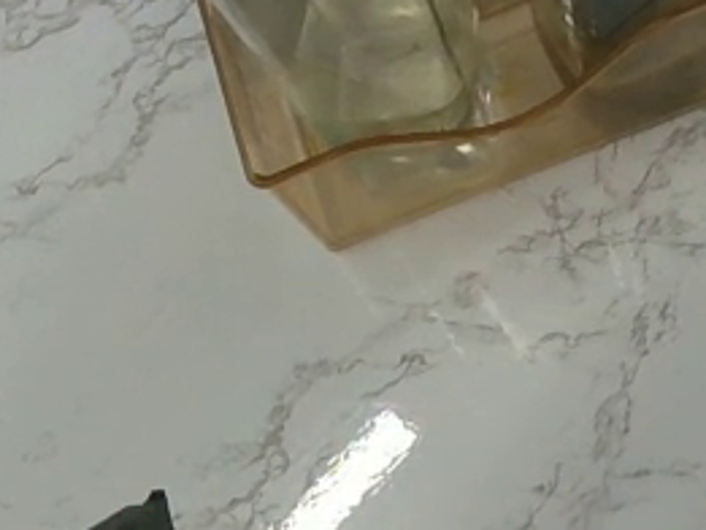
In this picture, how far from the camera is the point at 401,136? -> 316 mm
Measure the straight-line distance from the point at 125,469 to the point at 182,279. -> 70 mm
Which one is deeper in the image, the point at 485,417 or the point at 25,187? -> The point at 25,187
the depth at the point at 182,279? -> 390 mm
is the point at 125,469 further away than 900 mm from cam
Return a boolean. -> False
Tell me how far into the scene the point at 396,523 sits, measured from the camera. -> 333 mm
